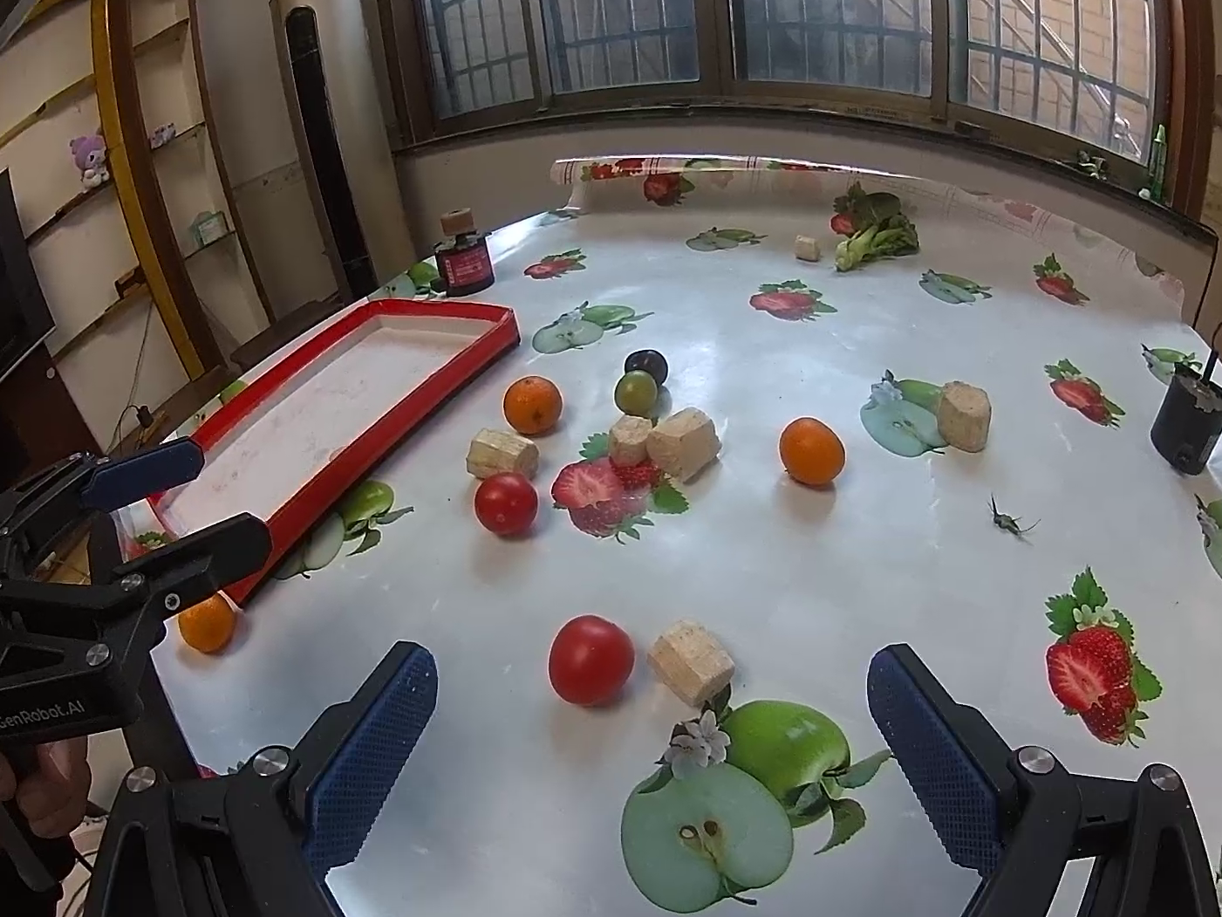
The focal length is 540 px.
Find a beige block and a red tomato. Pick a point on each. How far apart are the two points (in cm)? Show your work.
Beige block: pixel (686, 655), depth ~ 18.7 cm
Red tomato: pixel (593, 655), depth ~ 18.5 cm
Gap across the image ~ 3.3 cm
Depth gap = 18.7 - 18.5 = 0.2 cm
Straight-line distance = sqrt(gap across the image**2 + depth gap**2) = sqrt(3.3**2 + 0.2**2) = 3.3 cm
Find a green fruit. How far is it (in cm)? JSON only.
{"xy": [788, 746], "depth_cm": 17.7}
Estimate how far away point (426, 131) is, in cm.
170.9
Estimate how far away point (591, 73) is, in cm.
141.9
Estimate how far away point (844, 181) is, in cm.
55.1
